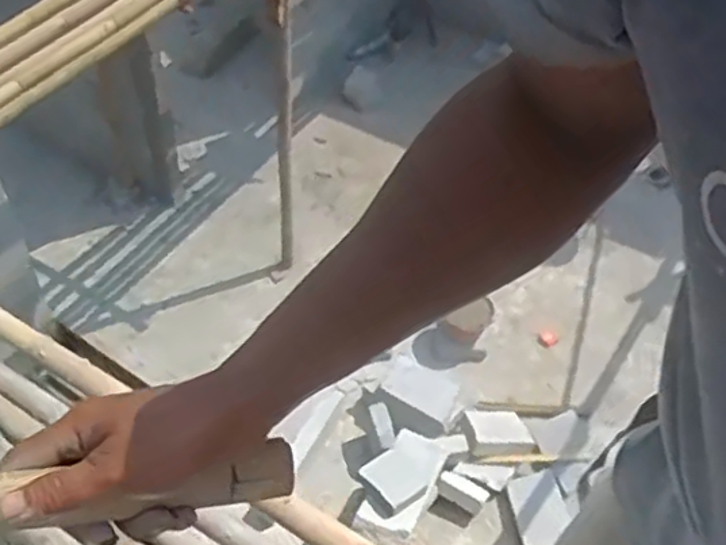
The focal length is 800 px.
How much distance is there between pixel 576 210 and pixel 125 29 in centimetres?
232.8

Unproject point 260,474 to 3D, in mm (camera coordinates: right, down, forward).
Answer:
(-64, 125, 489)

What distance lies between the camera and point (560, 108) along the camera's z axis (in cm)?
44.0

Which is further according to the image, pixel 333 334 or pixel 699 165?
pixel 333 334

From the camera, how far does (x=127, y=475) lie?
1.349 ft

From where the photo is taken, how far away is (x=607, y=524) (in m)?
0.622

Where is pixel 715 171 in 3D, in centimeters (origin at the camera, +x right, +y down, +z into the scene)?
(10.2, -2.9, 24.6)

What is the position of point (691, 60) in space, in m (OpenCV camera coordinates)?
(0.094, -0.061, 0.244)

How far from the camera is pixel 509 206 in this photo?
458 mm

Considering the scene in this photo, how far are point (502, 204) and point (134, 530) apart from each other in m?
0.284

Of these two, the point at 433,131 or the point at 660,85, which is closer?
the point at 660,85

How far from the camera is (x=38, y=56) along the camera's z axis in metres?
2.332

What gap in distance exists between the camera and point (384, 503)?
2.738 m

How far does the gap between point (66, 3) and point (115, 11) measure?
0.156m

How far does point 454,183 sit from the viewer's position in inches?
18.00

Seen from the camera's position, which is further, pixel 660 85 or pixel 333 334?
pixel 333 334

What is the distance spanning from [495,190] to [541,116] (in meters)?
0.046

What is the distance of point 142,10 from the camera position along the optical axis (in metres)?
2.509

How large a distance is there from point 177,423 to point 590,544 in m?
0.371

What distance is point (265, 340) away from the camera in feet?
1.473
